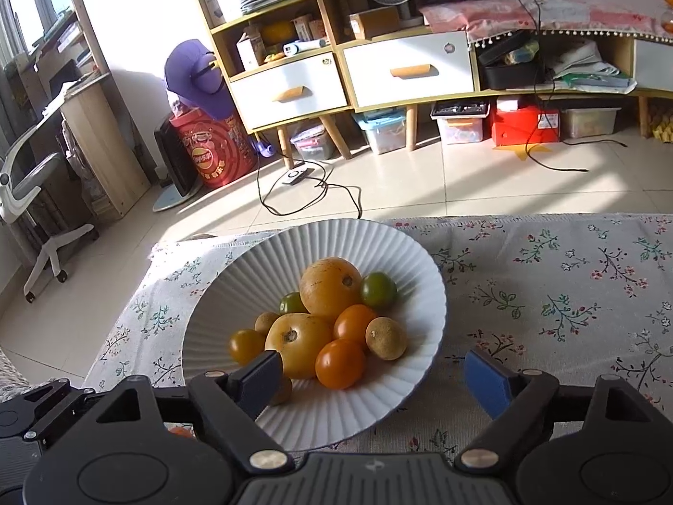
What's the minimum gripper opening that fits around the brown fruit at [329, 286]? Measure in cm. Answer: 4.8
How far from the camera would you say the brown fruit at [329, 286] is? Measure in cm. Answer: 25.1
From the camera, how far is the white ribbed plate at [318, 417]? Measure in cm. Answer: 20.8
